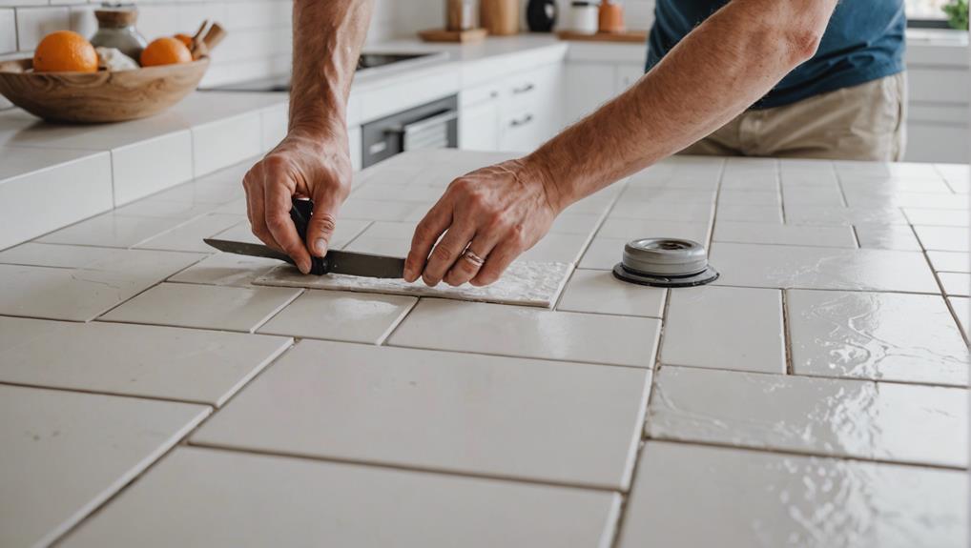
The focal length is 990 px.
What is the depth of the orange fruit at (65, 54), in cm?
183.1
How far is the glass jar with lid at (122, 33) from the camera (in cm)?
218.0
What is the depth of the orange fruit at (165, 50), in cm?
202.0
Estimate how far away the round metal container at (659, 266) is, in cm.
115.4
